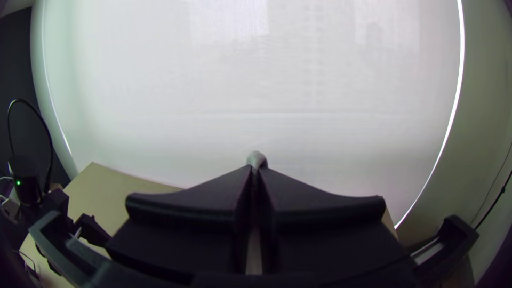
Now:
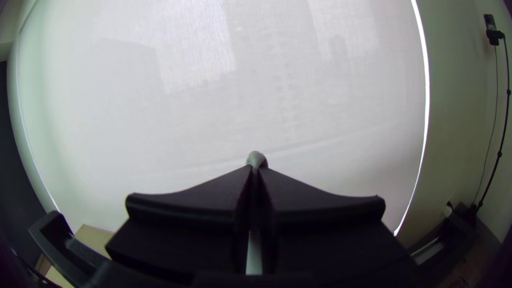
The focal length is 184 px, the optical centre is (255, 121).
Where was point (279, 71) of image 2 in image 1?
[312, 44]
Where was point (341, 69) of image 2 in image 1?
[371, 56]
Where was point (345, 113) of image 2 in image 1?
[367, 100]
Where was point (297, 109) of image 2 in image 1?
[322, 84]
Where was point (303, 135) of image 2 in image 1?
[322, 112]
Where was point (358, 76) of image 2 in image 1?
[386, 67]
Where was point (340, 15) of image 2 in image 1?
[379, 5]
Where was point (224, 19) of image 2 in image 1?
out of view
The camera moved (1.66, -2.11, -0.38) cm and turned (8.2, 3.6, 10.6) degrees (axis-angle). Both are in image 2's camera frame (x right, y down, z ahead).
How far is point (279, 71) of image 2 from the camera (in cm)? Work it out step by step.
Same point in image 1: (312, 44)
Lens distortion: too large to triangulate
Depth ≈ 35.8 cm
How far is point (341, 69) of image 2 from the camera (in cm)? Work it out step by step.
Same point in image 1: (371, 56)
Lens distortion: too large to triangulate
Depth ≈ 35.8 cm
